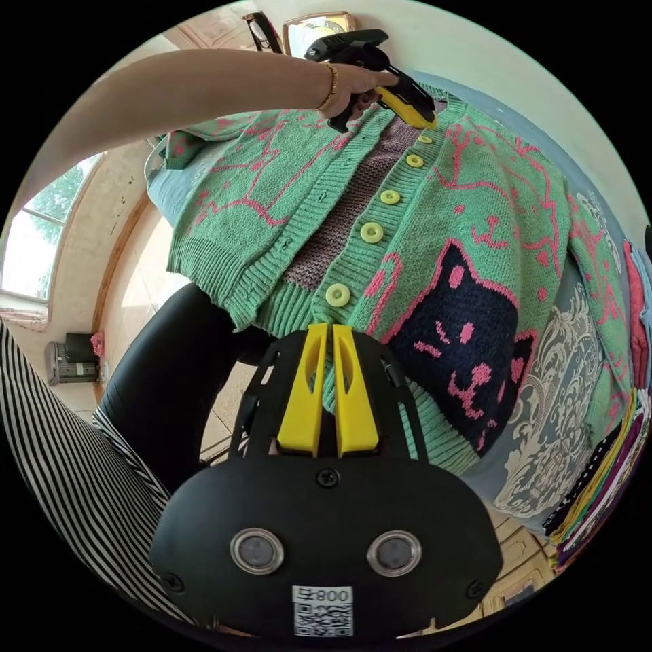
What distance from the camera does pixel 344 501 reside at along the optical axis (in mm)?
39

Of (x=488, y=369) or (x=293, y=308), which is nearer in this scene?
(x=488, y=369)

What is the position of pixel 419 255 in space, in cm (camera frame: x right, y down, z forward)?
(9.0, -7.5, 16.9)

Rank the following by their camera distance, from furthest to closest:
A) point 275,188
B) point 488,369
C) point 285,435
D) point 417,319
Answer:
point 275,188 > point 417,319 > point 488,369 > point 285,435

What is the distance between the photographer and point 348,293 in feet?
0.577

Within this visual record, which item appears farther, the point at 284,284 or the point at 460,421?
the point at 284,284

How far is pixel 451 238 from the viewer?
0.540 feet

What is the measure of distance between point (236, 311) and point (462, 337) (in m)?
0.243

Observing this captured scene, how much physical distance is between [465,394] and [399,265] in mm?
127

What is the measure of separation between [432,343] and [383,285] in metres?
0.068

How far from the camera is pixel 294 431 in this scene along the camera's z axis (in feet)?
0.202

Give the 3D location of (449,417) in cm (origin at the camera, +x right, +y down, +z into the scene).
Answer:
(9.7, 6.9, 12.6)

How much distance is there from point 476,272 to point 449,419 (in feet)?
0.431

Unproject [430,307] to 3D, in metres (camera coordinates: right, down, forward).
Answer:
(0.096, -0.022, 0.164)

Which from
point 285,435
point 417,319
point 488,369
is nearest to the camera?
point 285,435

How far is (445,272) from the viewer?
164mm

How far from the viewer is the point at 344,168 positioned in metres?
0.197

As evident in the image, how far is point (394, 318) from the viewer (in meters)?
0.166

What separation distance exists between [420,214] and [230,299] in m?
0.248

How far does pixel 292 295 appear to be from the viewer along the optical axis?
0.665ft

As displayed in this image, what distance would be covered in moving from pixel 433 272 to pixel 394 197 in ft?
0.338

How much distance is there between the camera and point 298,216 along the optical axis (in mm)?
210
